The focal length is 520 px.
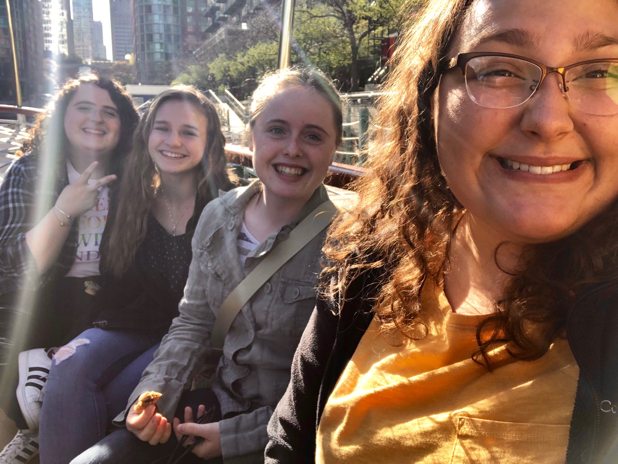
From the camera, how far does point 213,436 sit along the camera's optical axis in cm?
162

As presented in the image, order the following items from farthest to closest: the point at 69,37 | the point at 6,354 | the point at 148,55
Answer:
the point at 148,55
the point at 69,37
the point at 6,354

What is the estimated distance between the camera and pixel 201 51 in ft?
18.9

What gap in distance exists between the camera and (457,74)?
0.98 m

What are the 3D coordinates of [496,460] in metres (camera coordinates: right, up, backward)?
(0.30, -0.36, -0.83)

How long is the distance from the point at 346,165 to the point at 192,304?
0.80 m

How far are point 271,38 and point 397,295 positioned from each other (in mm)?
29066

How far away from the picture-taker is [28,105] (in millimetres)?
3570

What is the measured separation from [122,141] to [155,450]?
1.47 m

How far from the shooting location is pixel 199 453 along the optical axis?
1653mm

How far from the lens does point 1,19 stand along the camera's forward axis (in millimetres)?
3180

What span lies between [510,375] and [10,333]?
2.14m

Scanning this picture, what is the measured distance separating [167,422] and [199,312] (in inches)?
15.1

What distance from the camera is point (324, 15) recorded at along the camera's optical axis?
25484 millimetres

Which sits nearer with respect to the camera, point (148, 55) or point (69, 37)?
point (69, 37)

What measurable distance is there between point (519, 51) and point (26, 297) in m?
2.23

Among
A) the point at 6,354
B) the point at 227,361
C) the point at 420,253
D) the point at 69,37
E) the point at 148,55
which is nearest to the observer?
the point at 420,253

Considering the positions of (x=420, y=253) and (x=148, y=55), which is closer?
(x=420, y=253)

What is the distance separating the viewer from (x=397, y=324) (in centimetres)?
109

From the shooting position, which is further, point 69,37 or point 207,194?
point 69,37

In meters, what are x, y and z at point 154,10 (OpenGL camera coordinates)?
(-1.09, 1.57, -3.71)

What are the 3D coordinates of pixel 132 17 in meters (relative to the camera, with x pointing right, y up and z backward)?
(-1.10, 1.33, -3.25)

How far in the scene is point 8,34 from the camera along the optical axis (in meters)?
3.22
